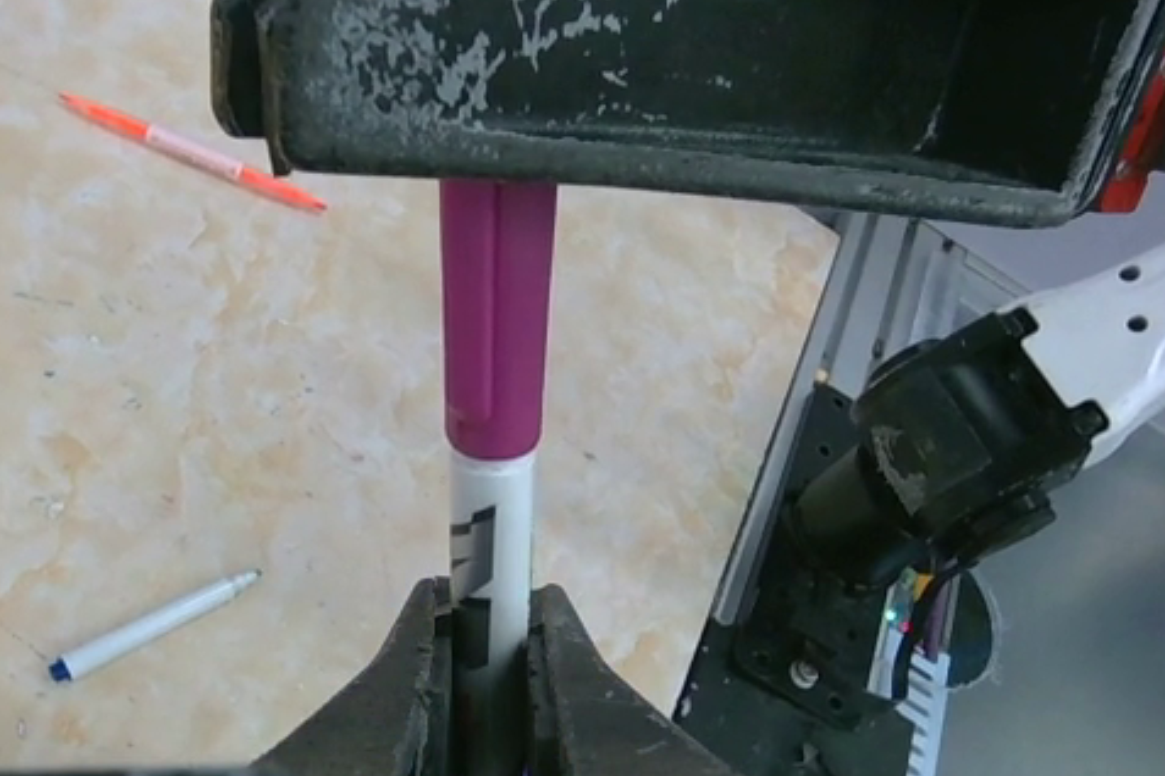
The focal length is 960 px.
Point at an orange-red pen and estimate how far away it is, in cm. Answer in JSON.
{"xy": [106, 118], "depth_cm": 46.6}
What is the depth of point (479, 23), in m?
0.072
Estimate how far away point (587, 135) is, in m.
0.081
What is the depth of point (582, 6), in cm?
7.6
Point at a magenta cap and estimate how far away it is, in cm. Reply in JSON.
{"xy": [497, 228], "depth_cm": 9.0}
